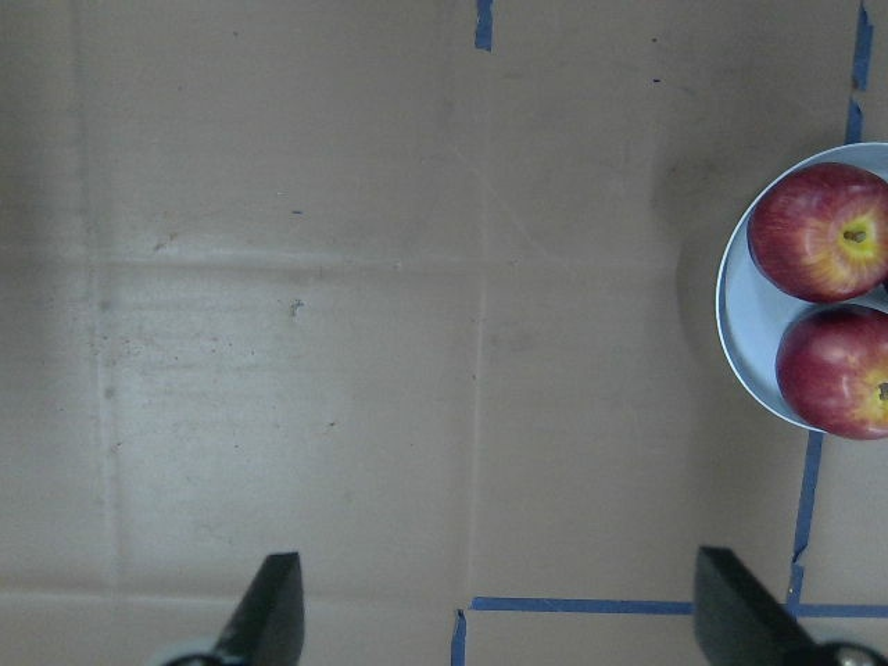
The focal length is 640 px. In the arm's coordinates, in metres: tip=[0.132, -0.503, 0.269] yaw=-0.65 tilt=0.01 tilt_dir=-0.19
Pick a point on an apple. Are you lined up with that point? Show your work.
Apple: at (819, 228)
Where the gripper would land: (463, 382)
Offset right in the picture ≈ 0.190 m
Offset up in the picture ≈ 0.093 m
Picture right, in the arm's axes = (cos(yaw), sin(yaw)) = (cos(-0.65), sin(-0.65)) = (0.796, -0.605)
Picture up, in the arm's axes = (-sin(yaw), cos(yaw)) = (0.605, 0.796)
Move = offset right · picture right + offset up · picture up = 0.190 · (0.796, -0.605) + 0.093 · (0.605, 0.796) = (0.208, -0.041) m
Goal = tip + move = (0.132, -0.503) + (0.208, -0.041) = (0.340, -0.544) m
Length of the move = √(0.208² + (-0.041)²) = 0.212 m
Lined up (within 0.02 m)? 0.212 ≥ 0.02, so no
